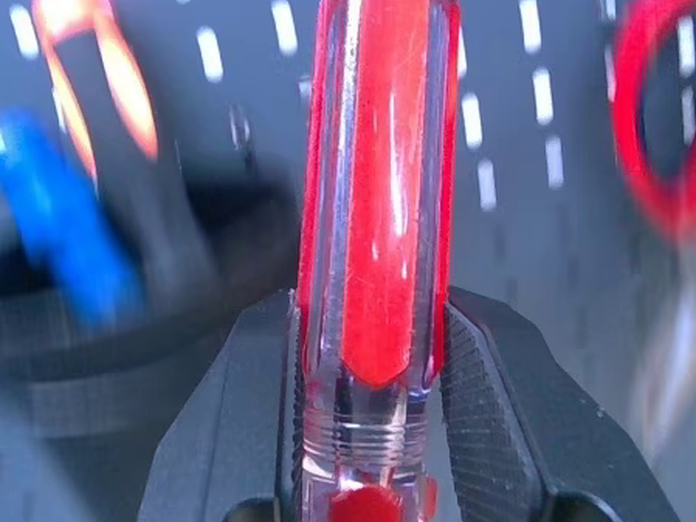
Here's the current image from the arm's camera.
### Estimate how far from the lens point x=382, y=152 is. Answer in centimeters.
Looks like 9.1 cm.

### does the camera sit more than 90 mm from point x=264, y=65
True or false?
True.

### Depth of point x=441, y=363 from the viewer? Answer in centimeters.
Estimated at 9.5 cm.

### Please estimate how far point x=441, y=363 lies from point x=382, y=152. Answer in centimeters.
About 3.3 cm.

